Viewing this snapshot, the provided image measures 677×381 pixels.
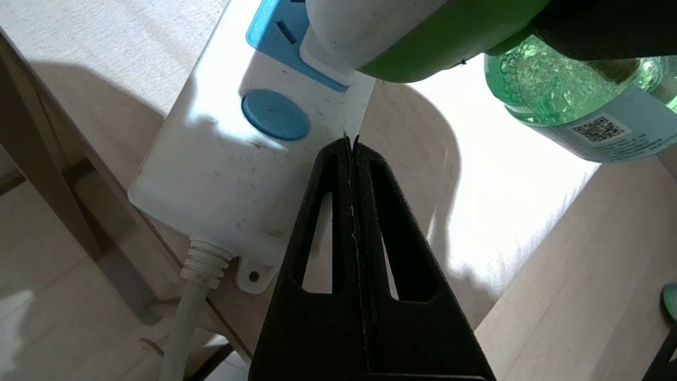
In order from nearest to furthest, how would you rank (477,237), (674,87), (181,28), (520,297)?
(674,87) < (181,28) < (477,237) < (520,297)

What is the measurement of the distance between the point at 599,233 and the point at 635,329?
0.282 metres

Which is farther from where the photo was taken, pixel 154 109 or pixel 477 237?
pixel 477 237

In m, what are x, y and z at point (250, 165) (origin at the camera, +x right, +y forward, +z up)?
(-0.025, 0.125, 0.007)

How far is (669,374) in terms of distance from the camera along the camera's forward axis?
1.152ft

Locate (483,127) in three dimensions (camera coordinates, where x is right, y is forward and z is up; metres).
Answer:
(0.070, 0.221, 0.030)

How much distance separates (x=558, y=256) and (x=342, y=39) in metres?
1.313

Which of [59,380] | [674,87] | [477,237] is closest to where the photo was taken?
[674,87]

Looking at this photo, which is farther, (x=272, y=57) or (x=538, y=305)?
(x=538, y=305)

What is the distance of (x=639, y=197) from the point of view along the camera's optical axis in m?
1.458

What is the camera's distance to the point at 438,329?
7.8 cm

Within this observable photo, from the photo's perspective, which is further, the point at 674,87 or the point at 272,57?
the point at 272,57

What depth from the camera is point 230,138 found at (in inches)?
4.87

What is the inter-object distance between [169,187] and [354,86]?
2.65 inches

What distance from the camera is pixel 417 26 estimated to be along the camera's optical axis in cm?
8.5

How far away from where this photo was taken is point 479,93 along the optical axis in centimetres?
22.3

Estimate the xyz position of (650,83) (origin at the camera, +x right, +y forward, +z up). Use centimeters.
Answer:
(6.8, 10.1, 2.3)

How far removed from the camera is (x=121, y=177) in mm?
140

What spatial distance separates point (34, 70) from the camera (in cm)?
13.4

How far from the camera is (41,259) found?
2.445ft

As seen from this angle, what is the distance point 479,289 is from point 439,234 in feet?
0.099

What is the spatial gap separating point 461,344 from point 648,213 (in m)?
1.675

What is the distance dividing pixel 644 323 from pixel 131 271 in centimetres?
139.0
